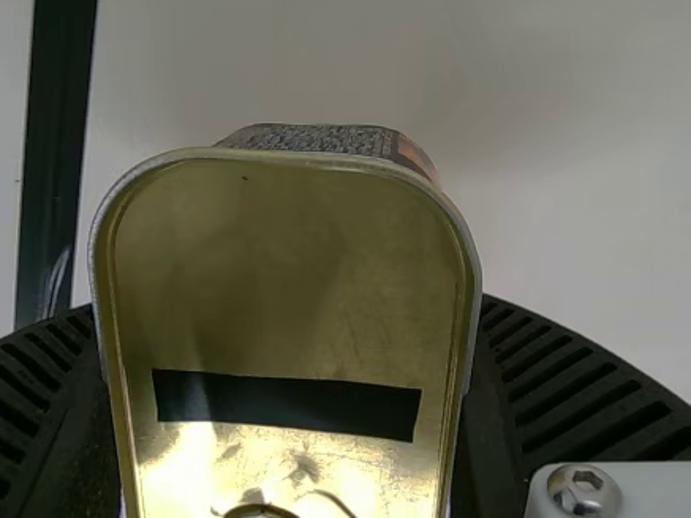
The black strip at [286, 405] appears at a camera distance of 3.7 inches.
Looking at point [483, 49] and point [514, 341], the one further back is point [483, 49].
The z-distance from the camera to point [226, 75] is 6.9 inches.
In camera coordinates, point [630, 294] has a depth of 7.3 inches.
